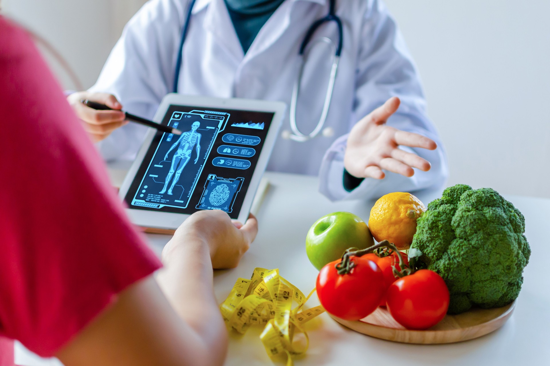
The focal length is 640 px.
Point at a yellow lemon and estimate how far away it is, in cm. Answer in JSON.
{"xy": [395, 218], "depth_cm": 71.5}
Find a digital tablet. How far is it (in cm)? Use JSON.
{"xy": [202, 159], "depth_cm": 87.4}
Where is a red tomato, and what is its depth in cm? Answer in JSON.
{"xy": [351, 289], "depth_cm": 62.4}
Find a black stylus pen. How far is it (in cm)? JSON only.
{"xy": [133, 118], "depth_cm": 91.2}
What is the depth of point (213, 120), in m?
0.922
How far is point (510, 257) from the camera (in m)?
0.637
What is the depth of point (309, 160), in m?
1.245
